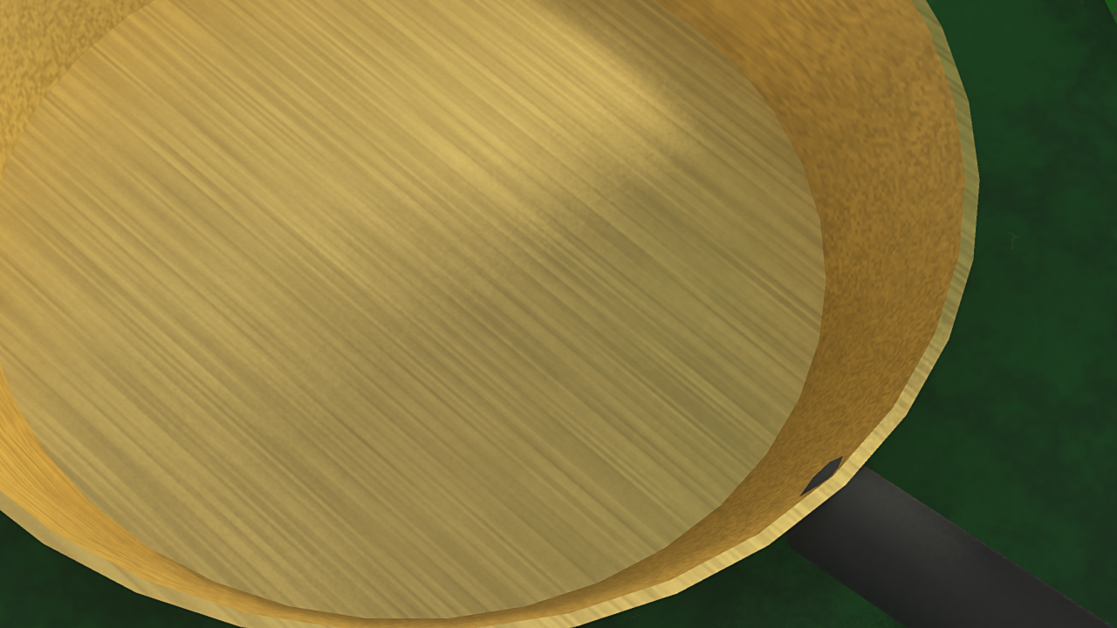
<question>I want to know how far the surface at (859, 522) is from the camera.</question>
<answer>534 millimeters</answer>
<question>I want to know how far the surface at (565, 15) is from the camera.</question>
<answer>655 millimeters</answer>
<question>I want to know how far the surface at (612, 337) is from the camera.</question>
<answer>604 millimeters</answer>
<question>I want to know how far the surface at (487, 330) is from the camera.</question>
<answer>603 millimeters</answer>
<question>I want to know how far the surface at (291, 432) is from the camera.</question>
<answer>586 millimeters</answer>
